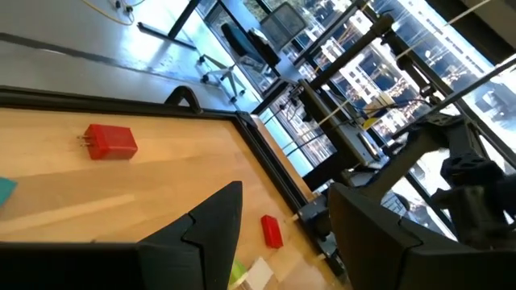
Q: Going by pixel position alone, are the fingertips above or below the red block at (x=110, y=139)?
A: Below.
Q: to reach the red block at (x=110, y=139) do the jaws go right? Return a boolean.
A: False
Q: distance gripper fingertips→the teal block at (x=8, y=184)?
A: 29.9 cm.
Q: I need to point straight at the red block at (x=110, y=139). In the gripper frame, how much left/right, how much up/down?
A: Left: 22.2 cm; down: 5.8 cm.
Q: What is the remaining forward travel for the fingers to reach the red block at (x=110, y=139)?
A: 24.8 cm.
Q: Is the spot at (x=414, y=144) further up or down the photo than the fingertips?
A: Up.
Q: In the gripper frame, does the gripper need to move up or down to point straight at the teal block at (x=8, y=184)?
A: Down.
